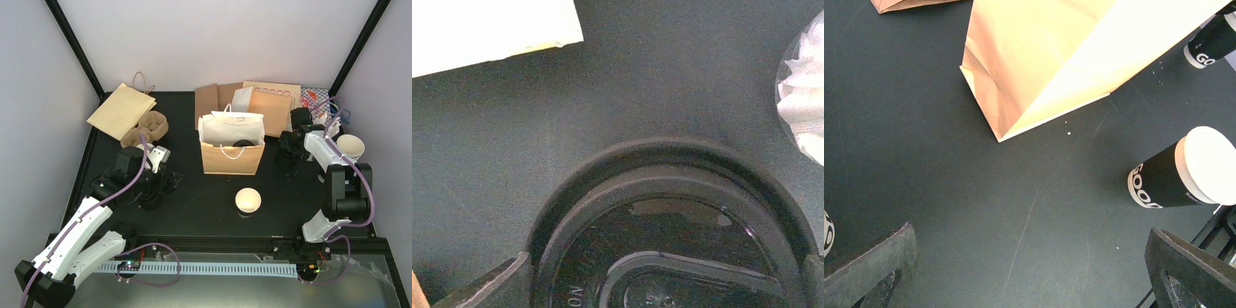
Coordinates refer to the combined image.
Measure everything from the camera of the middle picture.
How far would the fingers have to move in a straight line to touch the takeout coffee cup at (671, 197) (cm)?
2.3 cm
